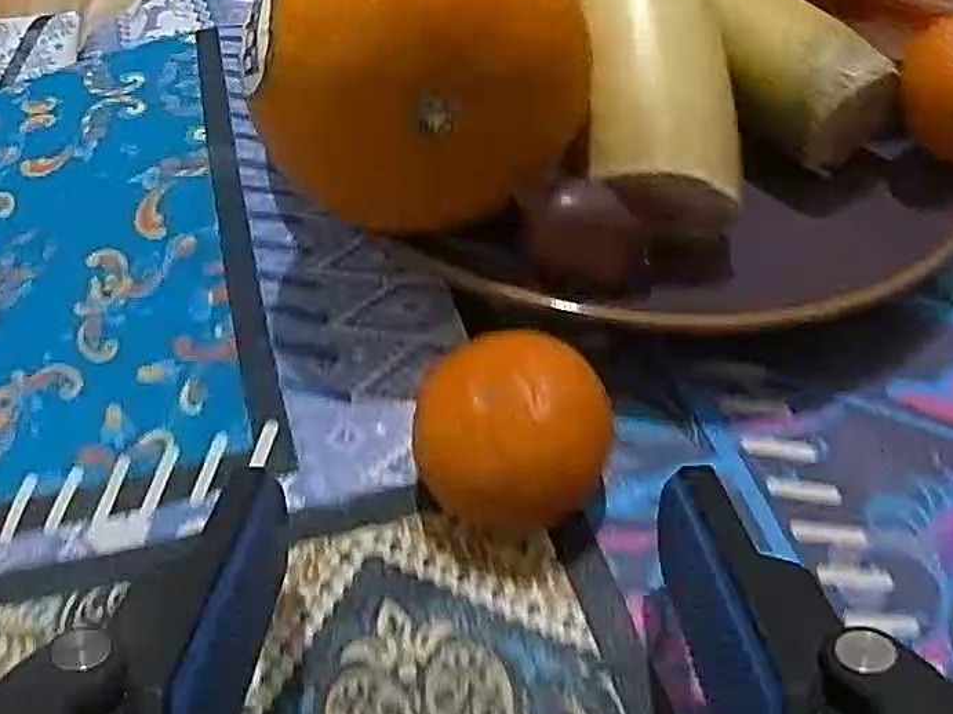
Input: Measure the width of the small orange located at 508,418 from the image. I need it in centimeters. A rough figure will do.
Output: 3
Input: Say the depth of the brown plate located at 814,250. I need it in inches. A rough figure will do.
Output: 7
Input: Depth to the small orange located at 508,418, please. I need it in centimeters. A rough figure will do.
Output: 13
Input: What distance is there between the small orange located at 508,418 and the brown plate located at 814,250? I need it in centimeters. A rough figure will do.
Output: 9
